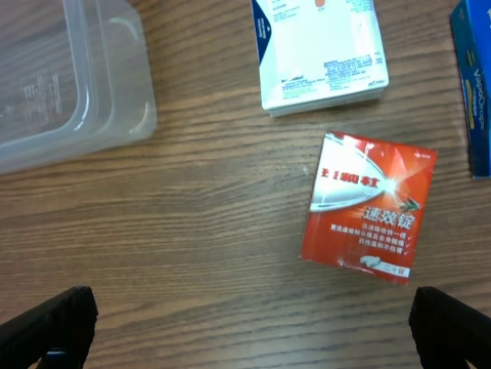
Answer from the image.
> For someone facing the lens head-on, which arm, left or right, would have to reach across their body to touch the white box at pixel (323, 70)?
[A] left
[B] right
B
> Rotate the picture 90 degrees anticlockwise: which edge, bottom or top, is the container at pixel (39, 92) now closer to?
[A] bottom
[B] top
A
